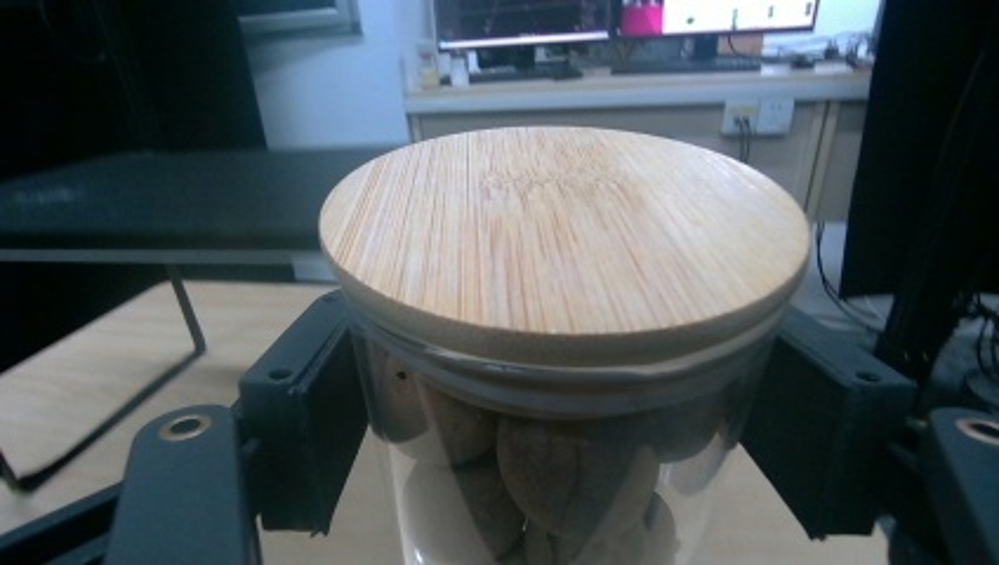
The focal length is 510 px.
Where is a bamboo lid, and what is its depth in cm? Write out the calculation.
Location: (536, 246)
Edges: (323, 247), (806, 247)
Size in pixels = 806 − 323 = 483 px
Physical size ≈ 5.9 cm
Depth = focal length × physical size / size in pixels = 510 × 5.9 / 483 = 6.2 cm
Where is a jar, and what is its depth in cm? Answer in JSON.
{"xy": [566, 262], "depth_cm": 6.0}
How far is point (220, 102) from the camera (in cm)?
138.3
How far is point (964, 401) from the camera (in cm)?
126.8
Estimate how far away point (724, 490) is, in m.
0.333
